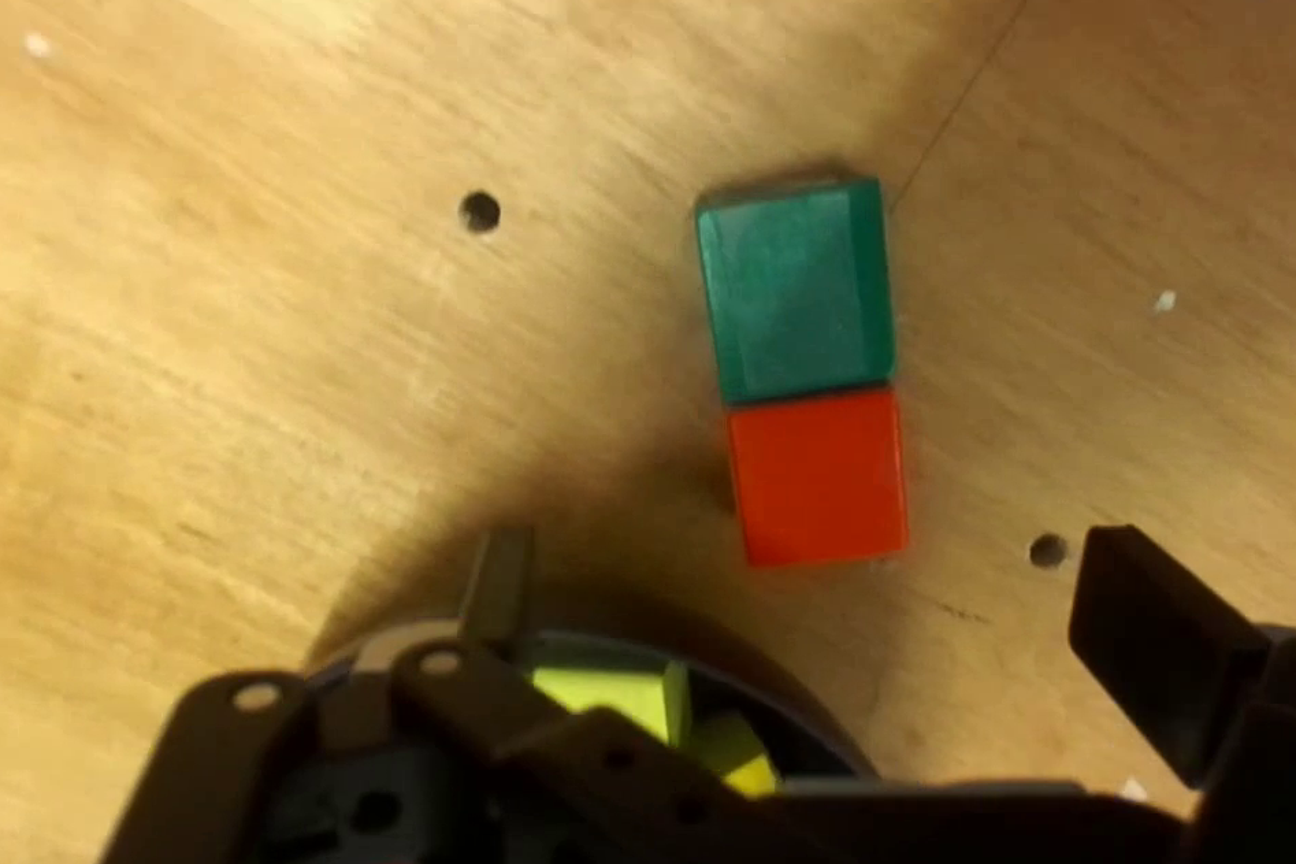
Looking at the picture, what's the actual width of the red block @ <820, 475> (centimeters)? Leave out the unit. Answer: 3.6
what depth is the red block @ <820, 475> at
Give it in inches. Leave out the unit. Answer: 8.5
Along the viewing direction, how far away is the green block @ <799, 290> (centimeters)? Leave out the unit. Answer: 20.3
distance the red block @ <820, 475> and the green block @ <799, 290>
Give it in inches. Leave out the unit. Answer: 1.6
